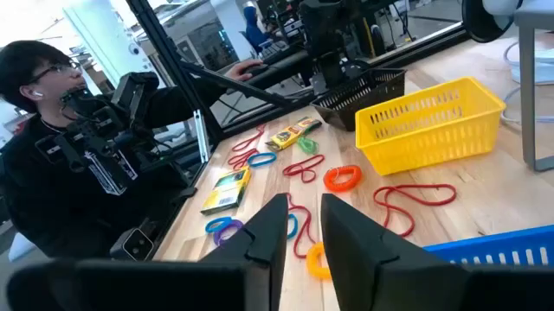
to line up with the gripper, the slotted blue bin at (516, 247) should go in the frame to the left.
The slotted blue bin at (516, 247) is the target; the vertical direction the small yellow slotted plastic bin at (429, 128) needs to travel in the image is down.
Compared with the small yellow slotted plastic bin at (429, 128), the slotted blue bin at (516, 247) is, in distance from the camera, closer.
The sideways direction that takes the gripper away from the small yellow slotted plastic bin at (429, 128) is left.
